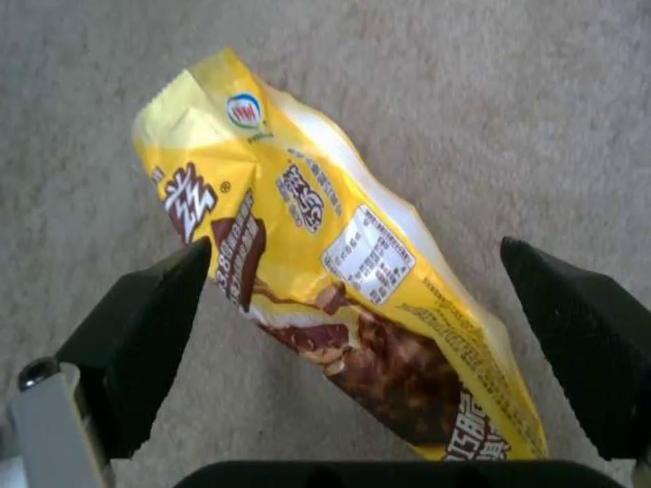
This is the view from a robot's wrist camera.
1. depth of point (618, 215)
Measured from the camera, point (618, 215) is 15.3 centimeters away.
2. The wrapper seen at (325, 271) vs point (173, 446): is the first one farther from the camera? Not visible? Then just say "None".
no
